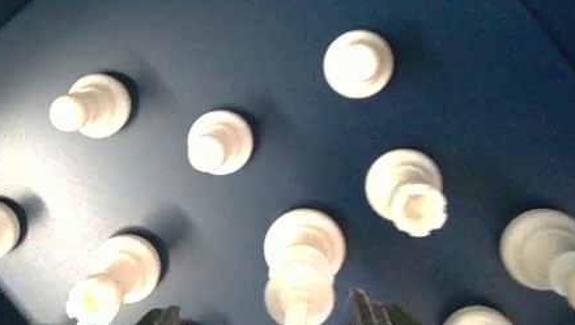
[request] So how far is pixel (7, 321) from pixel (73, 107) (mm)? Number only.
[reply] 72
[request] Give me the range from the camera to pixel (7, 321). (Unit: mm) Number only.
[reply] 153
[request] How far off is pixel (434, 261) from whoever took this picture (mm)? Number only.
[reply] 145
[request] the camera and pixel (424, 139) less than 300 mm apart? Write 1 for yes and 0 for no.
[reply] 1
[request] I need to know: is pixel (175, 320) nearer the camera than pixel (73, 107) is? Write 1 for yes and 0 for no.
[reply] 1
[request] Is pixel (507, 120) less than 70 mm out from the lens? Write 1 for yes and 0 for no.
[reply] 0
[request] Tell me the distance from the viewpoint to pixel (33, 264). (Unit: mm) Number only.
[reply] 150
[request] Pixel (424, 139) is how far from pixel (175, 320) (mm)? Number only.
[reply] 79
